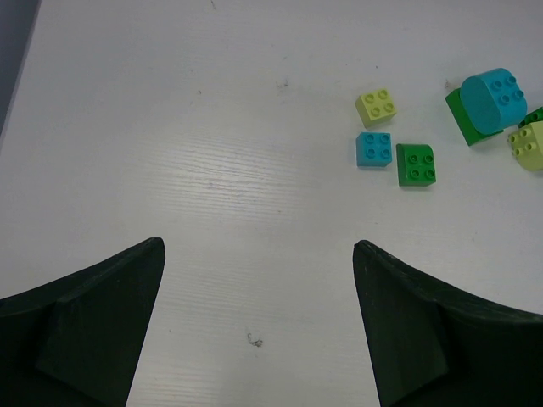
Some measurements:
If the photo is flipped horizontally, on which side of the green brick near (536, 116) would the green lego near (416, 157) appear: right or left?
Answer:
right
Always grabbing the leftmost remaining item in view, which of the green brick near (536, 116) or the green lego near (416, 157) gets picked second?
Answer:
the green brick
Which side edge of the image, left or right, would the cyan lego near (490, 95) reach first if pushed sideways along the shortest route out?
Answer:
right
